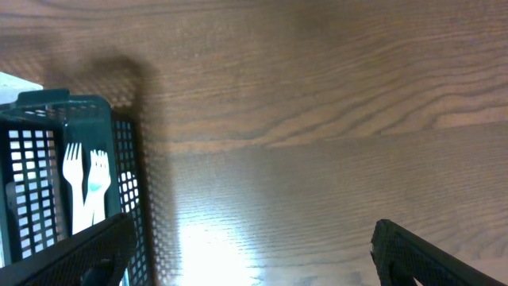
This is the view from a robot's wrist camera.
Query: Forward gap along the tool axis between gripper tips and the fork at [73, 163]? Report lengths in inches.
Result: 9.0 in ahead.
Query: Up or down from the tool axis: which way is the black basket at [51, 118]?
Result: Move the gripper down.
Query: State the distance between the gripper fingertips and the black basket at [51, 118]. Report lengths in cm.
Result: Close to 34.0 cm.
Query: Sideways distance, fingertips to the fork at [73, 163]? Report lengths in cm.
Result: 24.2 cm to the left, approximately.
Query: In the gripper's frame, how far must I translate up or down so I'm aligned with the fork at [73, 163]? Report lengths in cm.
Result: Shift 9.8 cm down.
